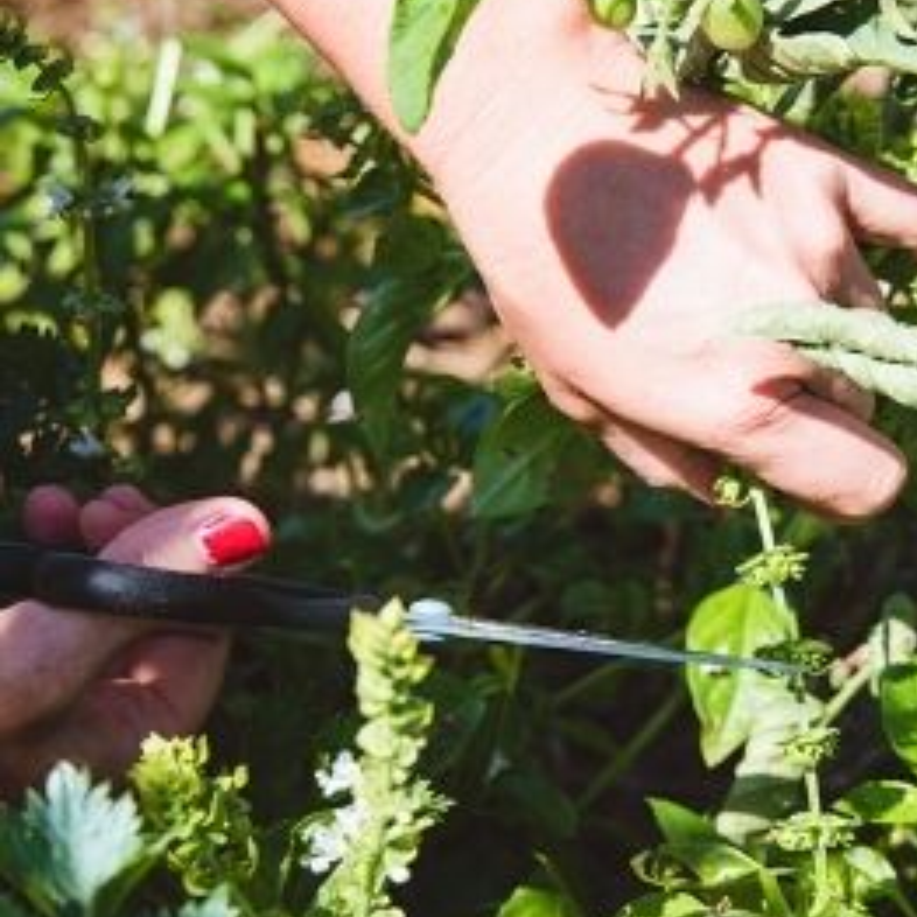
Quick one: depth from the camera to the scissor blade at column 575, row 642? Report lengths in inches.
38.6
